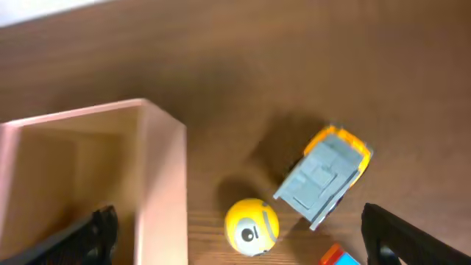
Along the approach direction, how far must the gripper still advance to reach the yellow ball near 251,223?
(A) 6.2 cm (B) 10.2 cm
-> (B) 10.2 cm
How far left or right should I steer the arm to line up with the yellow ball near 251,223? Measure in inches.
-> right: 0.7 in
